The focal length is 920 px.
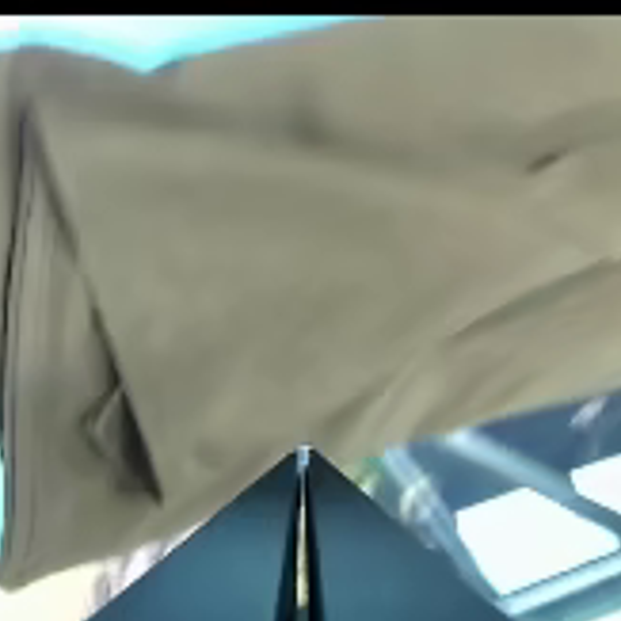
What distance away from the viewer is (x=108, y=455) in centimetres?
36.0

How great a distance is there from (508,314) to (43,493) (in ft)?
0.662

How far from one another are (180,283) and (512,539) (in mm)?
206

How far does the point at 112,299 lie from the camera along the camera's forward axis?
33.7 cm

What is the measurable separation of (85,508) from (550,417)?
0.673ft

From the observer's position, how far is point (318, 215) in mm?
344

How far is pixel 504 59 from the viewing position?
0.338 metres

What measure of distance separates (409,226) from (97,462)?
0.154 m

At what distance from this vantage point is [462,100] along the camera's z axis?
0.340m

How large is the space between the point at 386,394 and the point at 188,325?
88 mm

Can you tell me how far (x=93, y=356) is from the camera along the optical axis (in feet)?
1.129

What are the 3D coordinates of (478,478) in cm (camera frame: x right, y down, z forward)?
(7.6, 7.6, 41.2)

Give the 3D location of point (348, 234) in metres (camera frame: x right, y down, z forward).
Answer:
(0.014, -0.029, 0.350)

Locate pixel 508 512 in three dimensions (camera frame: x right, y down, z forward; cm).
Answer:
(9.2, 9.4, 42.4)

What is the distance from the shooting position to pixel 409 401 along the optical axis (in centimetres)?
38.2

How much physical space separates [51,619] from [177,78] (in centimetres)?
23.1

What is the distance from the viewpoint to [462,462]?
0.406 meters

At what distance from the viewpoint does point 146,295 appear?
1.114 ft
